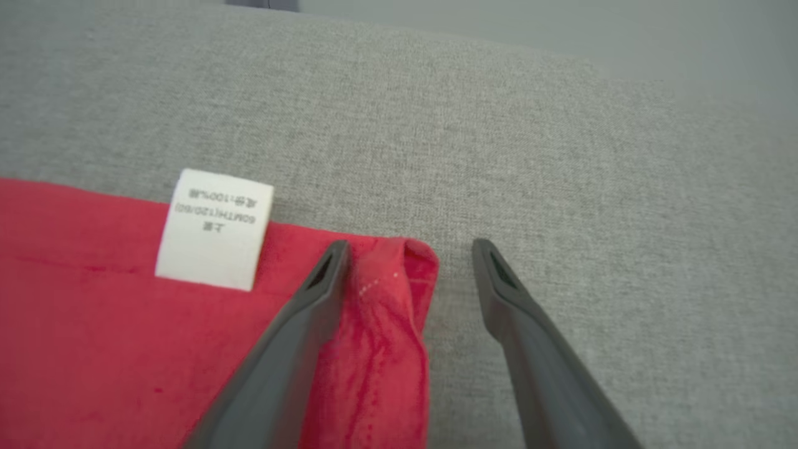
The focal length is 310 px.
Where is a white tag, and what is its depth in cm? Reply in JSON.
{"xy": [220, 207], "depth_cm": 8.6}
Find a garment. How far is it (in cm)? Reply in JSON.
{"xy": [126, 342], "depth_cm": 8.3}
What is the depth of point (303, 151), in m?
0.118
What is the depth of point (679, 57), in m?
0.419
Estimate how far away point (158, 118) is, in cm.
11.7
